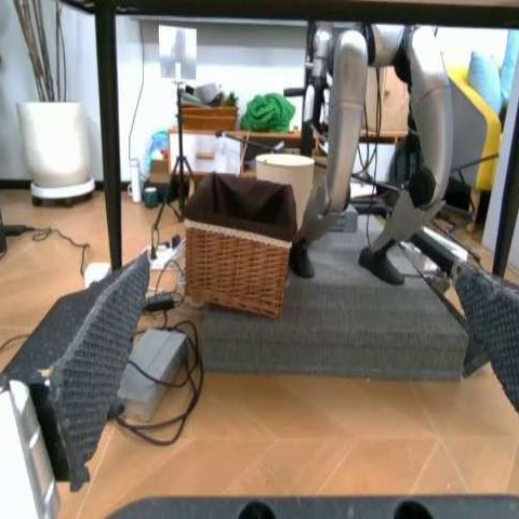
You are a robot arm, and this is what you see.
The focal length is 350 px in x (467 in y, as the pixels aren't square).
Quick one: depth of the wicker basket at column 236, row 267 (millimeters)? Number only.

1004

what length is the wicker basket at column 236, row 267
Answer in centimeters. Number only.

29.0

